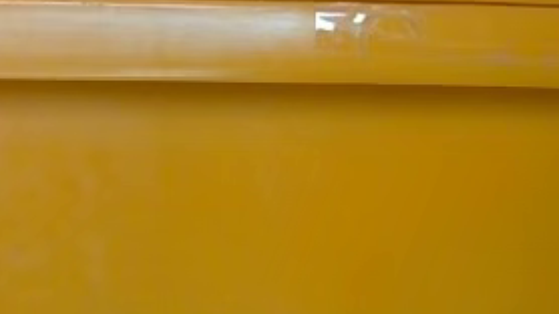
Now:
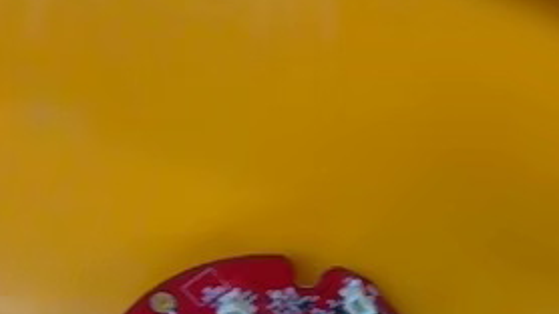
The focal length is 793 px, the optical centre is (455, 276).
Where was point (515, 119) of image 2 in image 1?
[519, 209]
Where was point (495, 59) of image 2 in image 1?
[483, 165]
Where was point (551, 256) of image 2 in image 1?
out of view
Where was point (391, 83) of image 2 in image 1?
[400, 217]
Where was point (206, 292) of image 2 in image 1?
out of view
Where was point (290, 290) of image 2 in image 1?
out of view
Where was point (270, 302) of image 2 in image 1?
out of view
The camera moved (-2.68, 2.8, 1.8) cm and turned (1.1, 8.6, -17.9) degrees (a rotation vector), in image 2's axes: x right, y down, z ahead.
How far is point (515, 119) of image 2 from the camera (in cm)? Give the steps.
Match in image 1: (519, 209)
Lens distortion: small
Corrected for the turn = (519, 209) rotated by (-1.1, -8.6, 17.9) degrees = (417, 229)
Shift in y = 229 - 119 = 110 px
Pixels from centre = 229 - 276 = -47 px
Depth = (focal length * move down - pixels from centre * move ahead) / shift = (793 * 2.8 - (-47) * 1.8) / 110 = (2220.4 - (-84.6)) / 110 = 2305 / 110 = 21.0 cm
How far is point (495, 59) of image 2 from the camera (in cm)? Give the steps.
Match in image 1: (483, 165)
Lens distortion: small
Corrected for the turn = (483, 165) rotated by (-1.1, -8.6, 17.9) degrees = (396, 175)
Shift in y = 175 - 59 = 116 px
Pixels from centre = 175 - 276 = -101 px
Depth = (focal length * move down - pixels from centre * move ahead) / shift = (793 * 2.8 - (-101) * 1.8) / 116 = (2220.4 - (-181.8)) / 116 = 2402.2 / 116 = 20.7 cm
